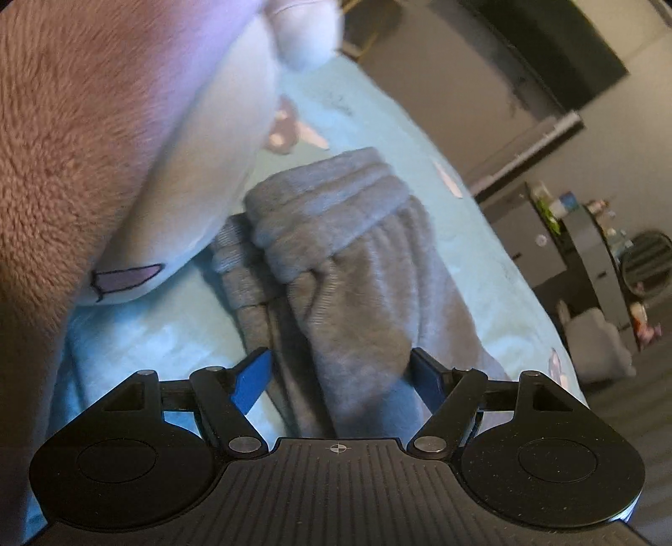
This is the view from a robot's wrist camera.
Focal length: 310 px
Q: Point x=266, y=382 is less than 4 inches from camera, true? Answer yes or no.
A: No.
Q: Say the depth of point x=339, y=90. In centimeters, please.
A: 38.6 centimeters.
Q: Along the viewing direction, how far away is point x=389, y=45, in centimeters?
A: 144.4 centimeters.
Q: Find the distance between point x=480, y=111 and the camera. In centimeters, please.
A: 140.2 centimeters.
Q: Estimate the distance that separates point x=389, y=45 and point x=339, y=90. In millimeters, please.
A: 1540 millimeters.
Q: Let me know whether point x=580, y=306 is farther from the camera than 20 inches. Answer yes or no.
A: Yes.
